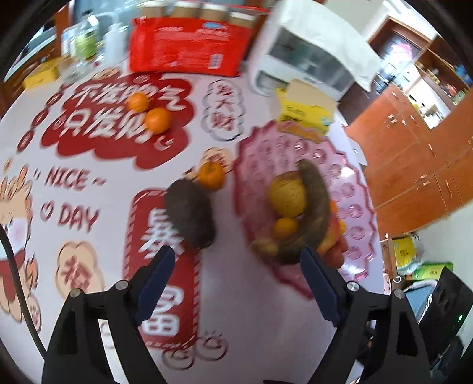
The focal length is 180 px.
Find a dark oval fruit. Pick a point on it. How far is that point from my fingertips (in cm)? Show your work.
Where the fingertips would meet: pixel (234, 247), depth ≈ 13.1 cm
Dark oval fruit: pixel (191, 216), depth ≈ 18.7 cm
Ahead = object depth − fingertip depth = 18.7 − 13.1 = 5.6 cm
Right of the fingertips ≈ -4.6 cm
Down from the fingertips ≈ -1.8 cm
Total distance = √(ahead² + right² + down²) = √(5.6² + (-4.6)² + (-1.8)²) = 7.5 cm
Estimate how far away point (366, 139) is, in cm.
153.0
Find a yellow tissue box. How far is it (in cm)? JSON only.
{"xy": [307, 109], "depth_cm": 34.5}
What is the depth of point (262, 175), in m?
0.27
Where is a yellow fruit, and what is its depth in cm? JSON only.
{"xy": [288, 195], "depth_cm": 22.8}
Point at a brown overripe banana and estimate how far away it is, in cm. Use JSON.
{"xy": [313, 213], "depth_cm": 19.6}
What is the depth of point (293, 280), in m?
0.17
